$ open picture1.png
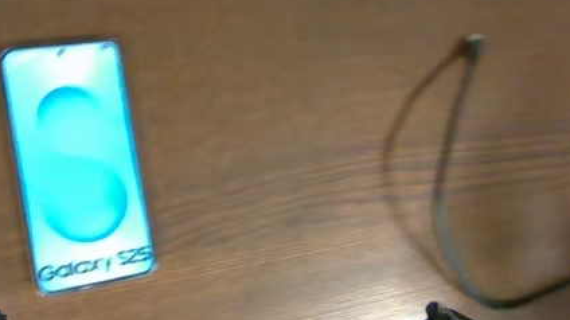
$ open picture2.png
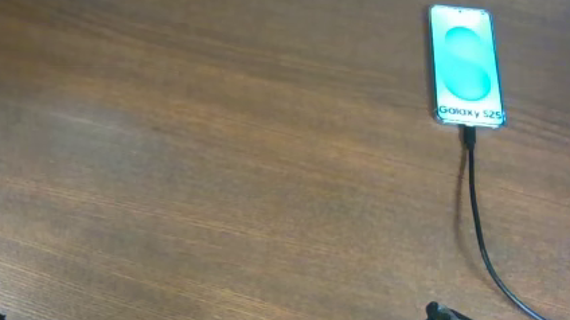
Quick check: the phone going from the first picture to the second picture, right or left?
Right
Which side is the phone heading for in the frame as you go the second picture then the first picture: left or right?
Left
